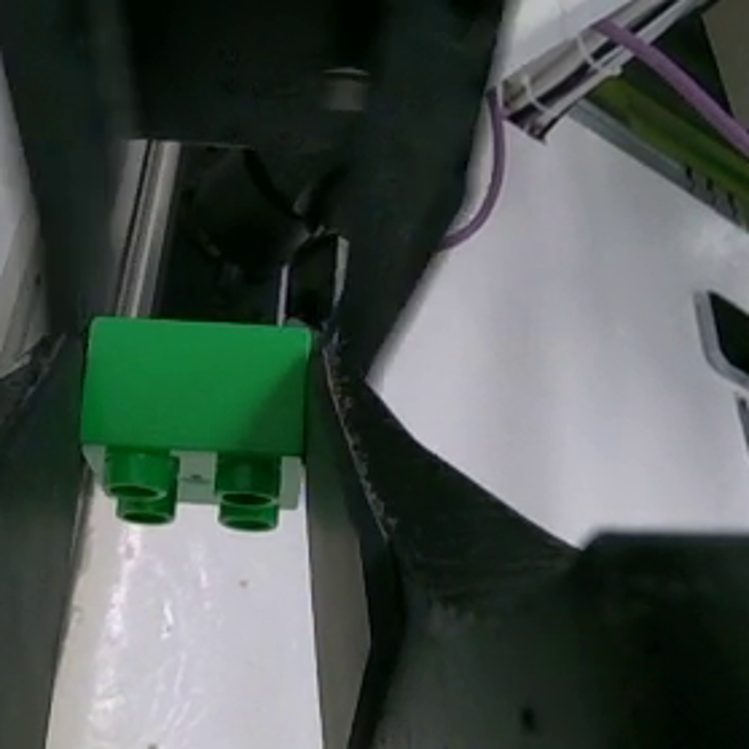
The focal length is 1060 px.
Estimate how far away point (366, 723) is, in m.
0.072
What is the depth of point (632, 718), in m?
0.035
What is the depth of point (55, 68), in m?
0.159
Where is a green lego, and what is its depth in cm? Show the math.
Position in the image: (194, 406)
Endpoints: (187, 499), (200, 322)
Size in pixels = √((200 - 187)² + (499 - 322)²) = 177 px
Real size ≈ 2.7 cm
Depth = focal length × real size / size in pixels = 1060 × 2.7 / 177 = 16.2 cm
